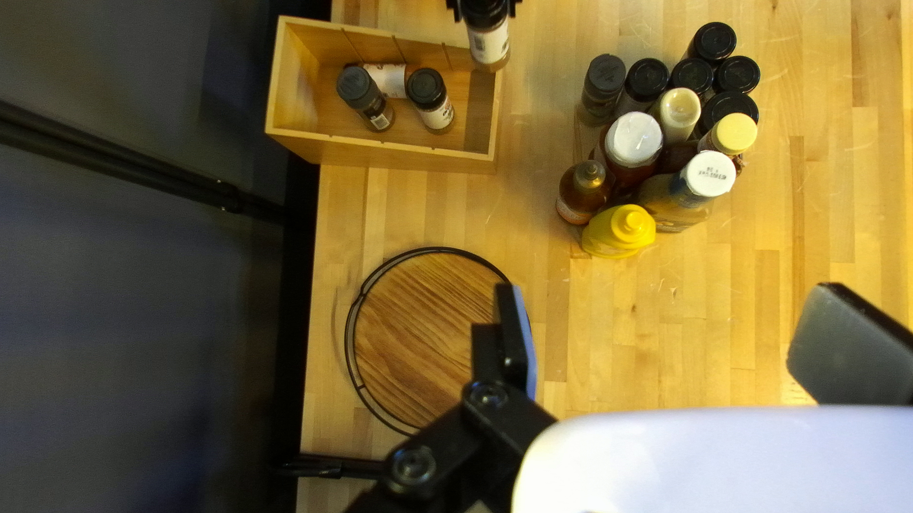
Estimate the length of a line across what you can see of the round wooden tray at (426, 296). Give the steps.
Physical span ≈ 24.1 cm
Edges: (379, 418), (448, 248)
Span in pixels = √((448 - 379)² + (418 - 248)²) = 183 px
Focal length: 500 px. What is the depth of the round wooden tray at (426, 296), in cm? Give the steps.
Depth = focal length × physical span / span in pixels = 500 × 24.1 / 183 = 65.8 cm
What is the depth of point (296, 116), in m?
0.652
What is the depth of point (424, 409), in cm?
64.2
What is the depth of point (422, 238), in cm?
68.8
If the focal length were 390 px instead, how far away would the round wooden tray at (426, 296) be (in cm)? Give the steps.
Depth = focal length × physical span / span in pixels = 390 × 24.1 / 183 = 51.4 cm
